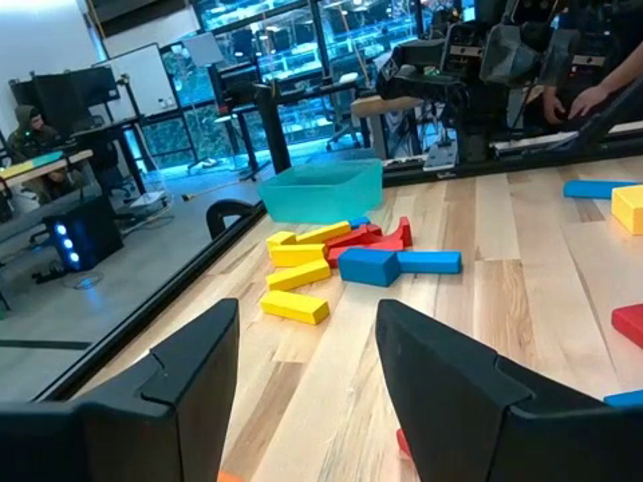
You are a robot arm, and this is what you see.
Which direction, right or left, do you sweep the long blue block at pixel [418, 261] to get it farther from the gripper, as the camera sees it?
right
When adding a border on one side to centre the long blue block at pixel [418, 261], which side gets the border, left or right?
right
